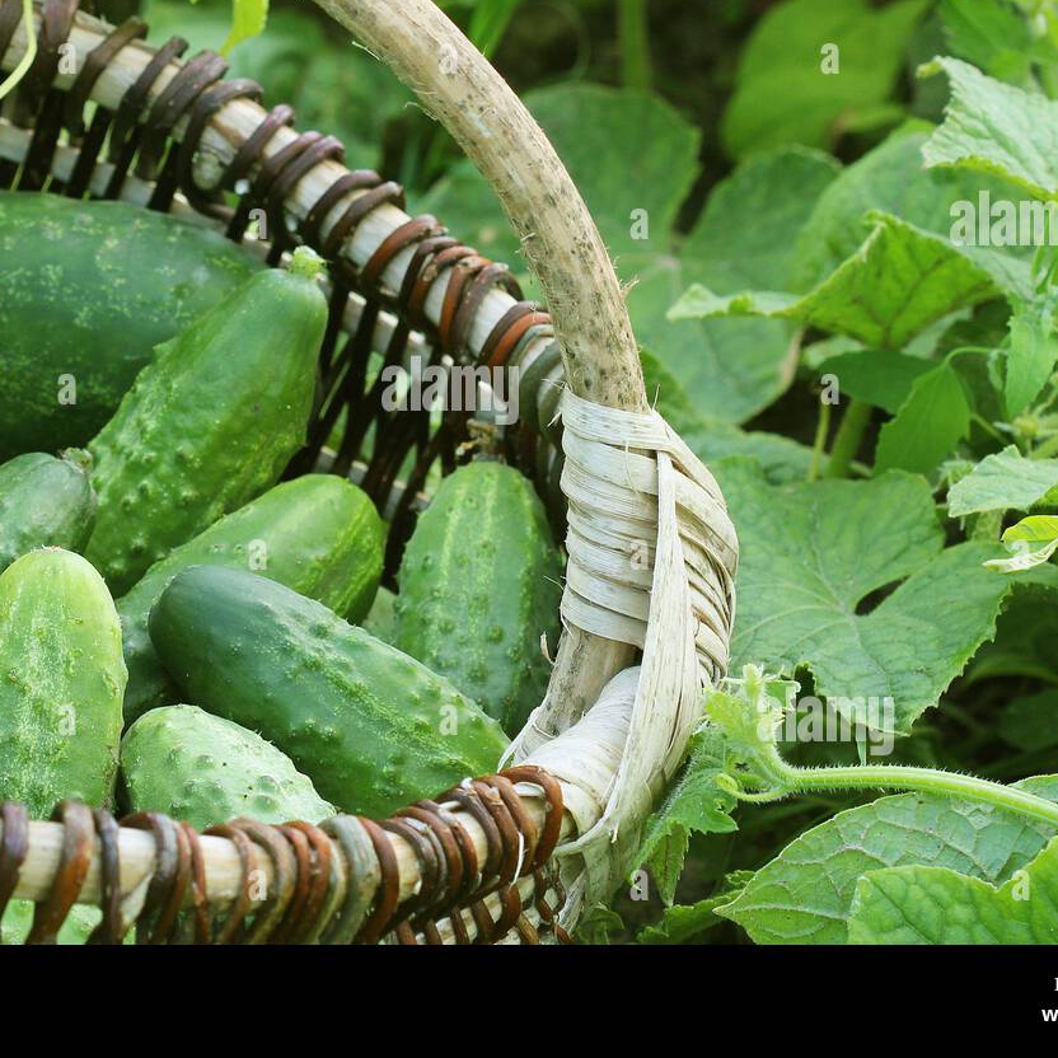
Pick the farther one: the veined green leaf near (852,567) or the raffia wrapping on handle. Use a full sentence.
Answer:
When the veined green leaf near (852,567) and the raffia wrapping on handle are compared by camera distance, the farther is the veined green leaf.
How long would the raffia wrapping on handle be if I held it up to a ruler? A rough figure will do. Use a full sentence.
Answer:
End to end, the raffia wrapping on handle spans about 4 in.
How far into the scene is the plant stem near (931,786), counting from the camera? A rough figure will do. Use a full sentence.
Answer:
The depth of the plant stem near (931,786) is 23 in.
